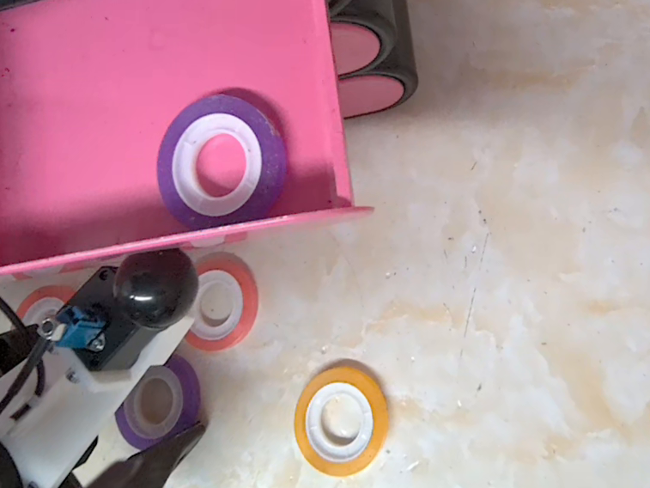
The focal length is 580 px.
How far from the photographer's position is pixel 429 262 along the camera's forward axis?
0.347 m

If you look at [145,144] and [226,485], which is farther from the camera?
[226,485]

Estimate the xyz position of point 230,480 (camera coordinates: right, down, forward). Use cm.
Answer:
(-5.2, 12.7, 36.9)

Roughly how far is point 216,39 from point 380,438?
0.219m

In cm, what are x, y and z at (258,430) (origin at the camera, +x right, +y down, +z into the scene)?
(-3.6, 10.1, 36.8)

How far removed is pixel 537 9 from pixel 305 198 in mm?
215

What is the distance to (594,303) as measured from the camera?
313mm

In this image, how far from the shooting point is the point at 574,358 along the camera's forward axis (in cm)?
31.4

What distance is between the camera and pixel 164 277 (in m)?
0.235

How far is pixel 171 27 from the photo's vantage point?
26.4 cm

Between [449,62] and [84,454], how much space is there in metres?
0.277

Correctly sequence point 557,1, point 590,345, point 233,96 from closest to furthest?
point 233,96 < point 590,345 < point 557,1

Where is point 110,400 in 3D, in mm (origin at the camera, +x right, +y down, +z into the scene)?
(-85, 58, 261)

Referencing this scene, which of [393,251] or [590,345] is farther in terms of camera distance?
[393,251]

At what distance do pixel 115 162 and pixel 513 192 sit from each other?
0.708 ft

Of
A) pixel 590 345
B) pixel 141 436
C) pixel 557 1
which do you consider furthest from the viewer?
pixel 141 436

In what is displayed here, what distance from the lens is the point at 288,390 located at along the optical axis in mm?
365

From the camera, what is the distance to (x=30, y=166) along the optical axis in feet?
0.912

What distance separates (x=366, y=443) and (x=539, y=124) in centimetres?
20.2

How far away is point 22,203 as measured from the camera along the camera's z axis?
0.915 feet

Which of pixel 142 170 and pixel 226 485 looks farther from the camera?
pixel 226 485

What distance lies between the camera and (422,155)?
1.171 ft

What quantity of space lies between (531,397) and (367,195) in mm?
147
